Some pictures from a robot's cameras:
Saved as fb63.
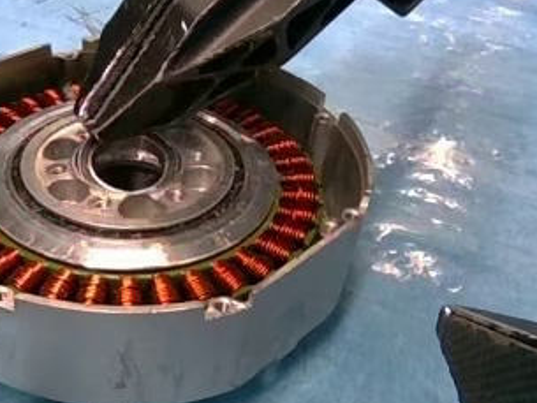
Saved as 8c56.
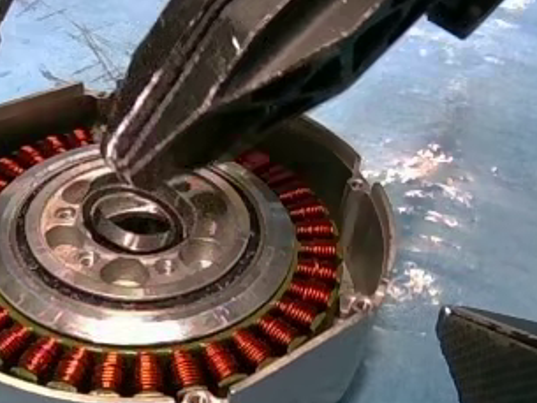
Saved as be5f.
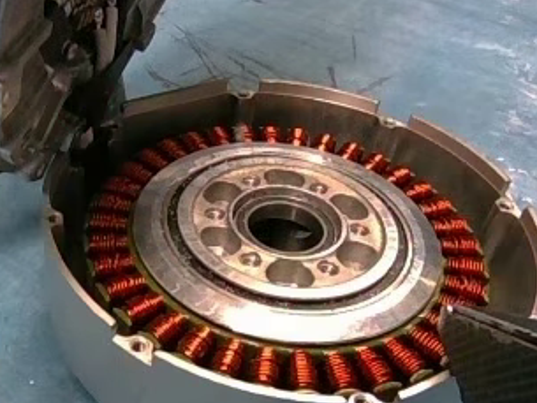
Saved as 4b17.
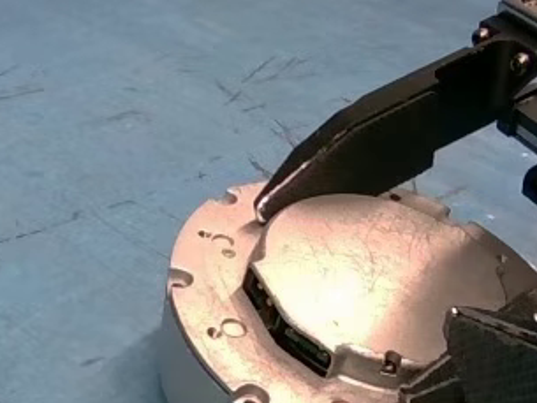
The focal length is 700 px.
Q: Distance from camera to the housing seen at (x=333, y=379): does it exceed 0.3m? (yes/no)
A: No.
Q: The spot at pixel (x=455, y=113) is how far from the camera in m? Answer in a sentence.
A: From the lens, the spot at pixel (x=455, y=113) is about 0.185m away.
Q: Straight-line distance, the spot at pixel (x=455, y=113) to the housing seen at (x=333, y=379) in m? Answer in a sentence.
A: distance from the spot at pixel (x=455, y=113) to the housing seen at (x=333, y=379) is roughly 0.080m
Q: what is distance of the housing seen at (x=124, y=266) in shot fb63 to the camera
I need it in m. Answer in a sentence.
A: The housing seen at (x=124, y=266) in shot fb63 sits 0.113m from the camera.
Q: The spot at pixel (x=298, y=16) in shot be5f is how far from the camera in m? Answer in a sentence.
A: The spot at pixel (x=298, y=16) in shot be5f sits 0.295m from the camera.
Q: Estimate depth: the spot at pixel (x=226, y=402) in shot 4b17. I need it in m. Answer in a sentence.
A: Relative to the camera, the spot at pixel (x=226, y=402) in shot 4b17 sits at a depth of 0.134m.
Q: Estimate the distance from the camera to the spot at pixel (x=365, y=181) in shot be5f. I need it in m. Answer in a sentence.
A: The spot at pixel (x=365, y=181) in shot be5f lies at roughly 0.152m from the camera.
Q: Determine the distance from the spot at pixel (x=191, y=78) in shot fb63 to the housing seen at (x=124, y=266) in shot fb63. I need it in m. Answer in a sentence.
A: Measured point to point, the spot at pixel (x=191, y=78) in shot fb63 and the housing seen at (x=124, y=266) in shot fb63 are 0.037m apart.
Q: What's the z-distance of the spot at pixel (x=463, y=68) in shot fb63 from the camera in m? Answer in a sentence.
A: The picture puts the spot at pixel (x=463, y=68) in shot fb63 at a depth of 0.254m.
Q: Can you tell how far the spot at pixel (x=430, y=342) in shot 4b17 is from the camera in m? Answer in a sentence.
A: The spot at pixel (x=430, y=342) in shot 4b17 lies at roughly 0.142m from the camera.
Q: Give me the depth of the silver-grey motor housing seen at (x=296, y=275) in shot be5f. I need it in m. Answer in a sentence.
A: The distance between the lens and the silver-grey motor housing seen at (x=296, y=275) in shot be5f is 0.128m.
